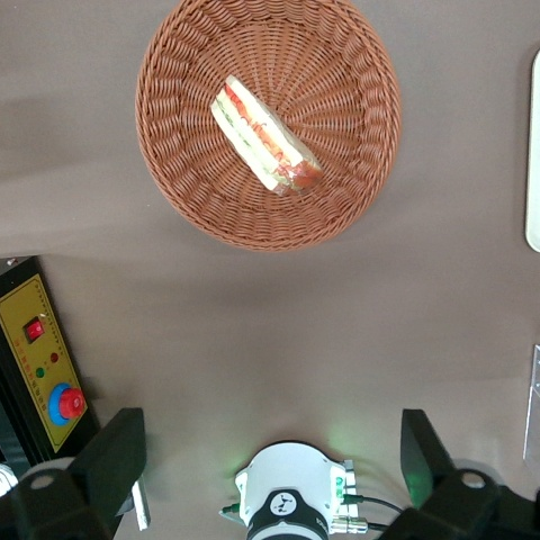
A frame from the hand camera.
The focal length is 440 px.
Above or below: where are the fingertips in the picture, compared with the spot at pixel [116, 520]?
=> above
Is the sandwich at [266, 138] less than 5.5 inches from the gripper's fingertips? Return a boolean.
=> false
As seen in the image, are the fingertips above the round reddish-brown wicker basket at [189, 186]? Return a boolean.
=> false
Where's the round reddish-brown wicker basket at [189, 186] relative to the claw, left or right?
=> left
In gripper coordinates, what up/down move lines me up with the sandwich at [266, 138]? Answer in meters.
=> 0.143 meters up
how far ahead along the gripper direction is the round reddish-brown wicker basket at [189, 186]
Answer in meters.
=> ~0.391 meters
